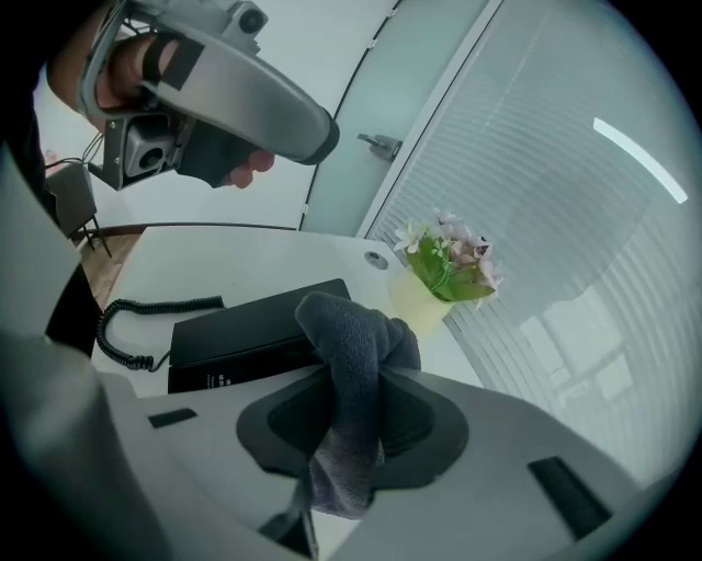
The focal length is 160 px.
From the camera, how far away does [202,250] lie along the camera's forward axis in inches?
8.74

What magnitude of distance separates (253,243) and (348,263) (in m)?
0.195

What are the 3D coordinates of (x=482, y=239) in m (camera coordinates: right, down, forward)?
(0.221, -0.071, 0.236)

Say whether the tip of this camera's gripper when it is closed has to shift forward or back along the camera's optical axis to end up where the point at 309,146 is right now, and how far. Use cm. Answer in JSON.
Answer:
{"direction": "back", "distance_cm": 5.4}

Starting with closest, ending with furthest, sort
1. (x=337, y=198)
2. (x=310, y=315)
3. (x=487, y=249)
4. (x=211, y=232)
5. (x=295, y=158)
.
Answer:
(x=295, y=158) < (x=310, y=315) < (x=487, y=249) < (x=211, y=232) < (x=337, y=198)

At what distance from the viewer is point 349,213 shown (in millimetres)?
767

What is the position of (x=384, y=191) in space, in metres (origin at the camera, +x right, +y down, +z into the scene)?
(0.110, -0.306, 0.518)

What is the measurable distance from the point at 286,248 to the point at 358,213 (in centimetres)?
48.5

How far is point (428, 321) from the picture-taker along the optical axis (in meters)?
0.285

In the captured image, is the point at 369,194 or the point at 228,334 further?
the point at 369,194

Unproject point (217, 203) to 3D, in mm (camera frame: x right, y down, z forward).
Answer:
(-1096, -633, 1058)

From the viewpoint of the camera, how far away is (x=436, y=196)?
1.269 ft

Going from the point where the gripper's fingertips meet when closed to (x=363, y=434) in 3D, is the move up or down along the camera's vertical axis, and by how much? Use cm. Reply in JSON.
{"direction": "down", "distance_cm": 3.4}

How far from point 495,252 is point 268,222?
62.24 inches

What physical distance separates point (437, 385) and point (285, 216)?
158.5 centimetres

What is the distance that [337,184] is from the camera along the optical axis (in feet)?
2.881

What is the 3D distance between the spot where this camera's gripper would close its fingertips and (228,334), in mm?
103

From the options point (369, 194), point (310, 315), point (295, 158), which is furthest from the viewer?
point (369, 194)

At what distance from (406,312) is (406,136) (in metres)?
0.564

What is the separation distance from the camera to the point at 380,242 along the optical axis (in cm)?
49.6

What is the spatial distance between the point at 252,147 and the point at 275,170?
1.373 m

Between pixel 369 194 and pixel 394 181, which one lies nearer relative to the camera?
pixel 394 181

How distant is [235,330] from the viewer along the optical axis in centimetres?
12.5

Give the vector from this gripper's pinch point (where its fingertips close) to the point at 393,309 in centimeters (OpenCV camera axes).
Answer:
(8.7, 0.3, 20.7)

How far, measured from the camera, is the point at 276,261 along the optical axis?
0.278m

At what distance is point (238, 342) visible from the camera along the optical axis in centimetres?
11.9
